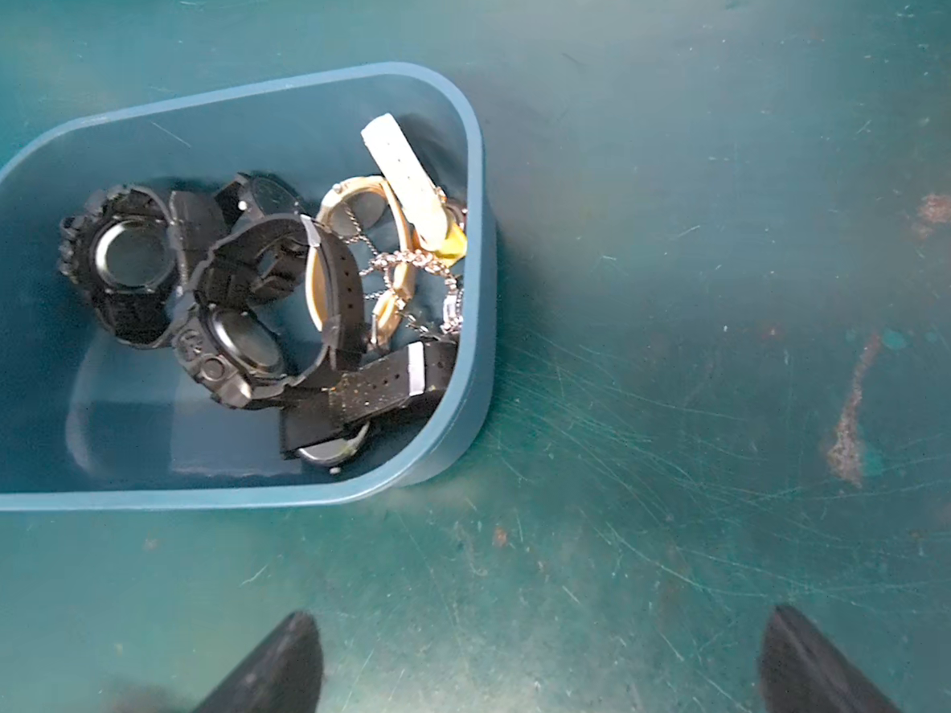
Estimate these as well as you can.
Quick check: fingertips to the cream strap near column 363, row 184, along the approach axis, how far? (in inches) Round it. 8 in
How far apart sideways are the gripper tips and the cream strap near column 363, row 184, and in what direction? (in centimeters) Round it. 8 cm to the left
